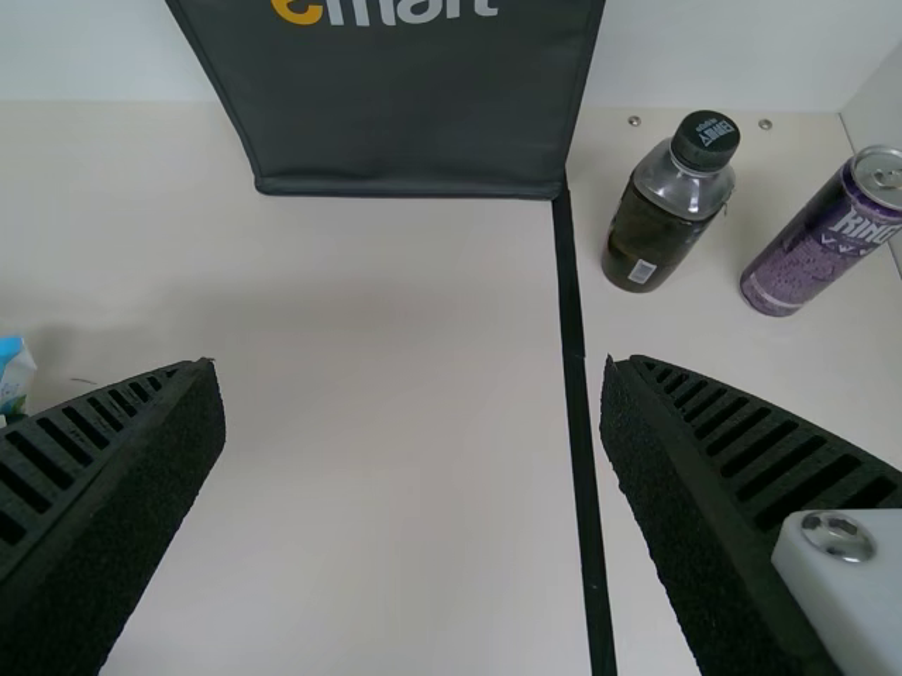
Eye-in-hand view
The bottle at 684,182: how wide? No need to be exact. Tell me briefly.
roughly 7 cm

The bottle at 684,182 — depth? No need to be exact. Answer in a sentence.
It's about 38 cm away.

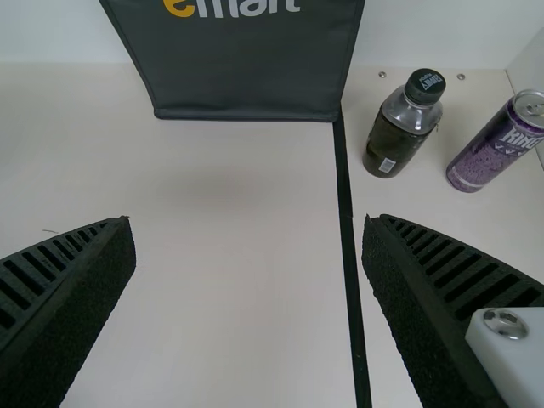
The purple can — depth? No need to be exact. Answer in a sentence.
It's about 37 cm away.

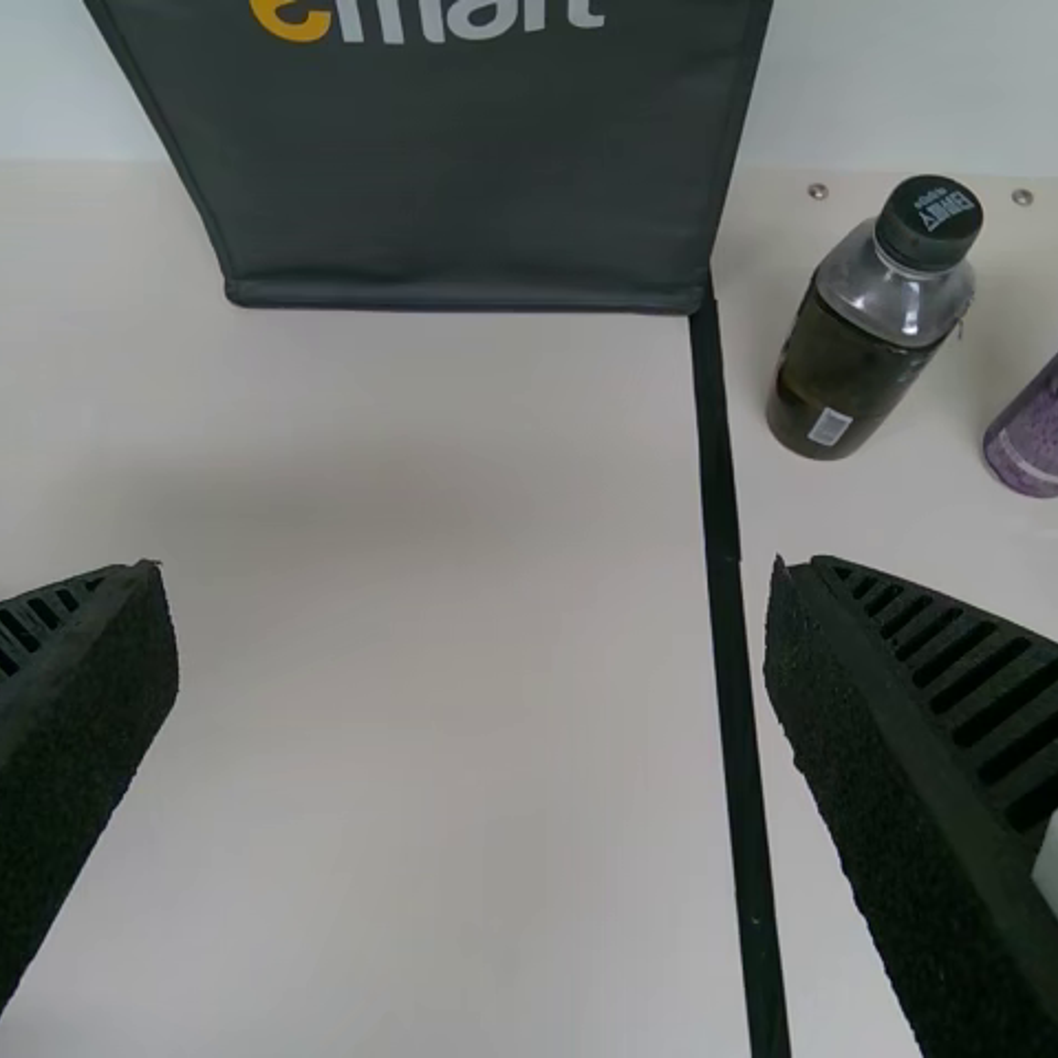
The bottle at 891,292 — depth? No need to be exact. Answer in a sentence.
It's about 38 cm away.

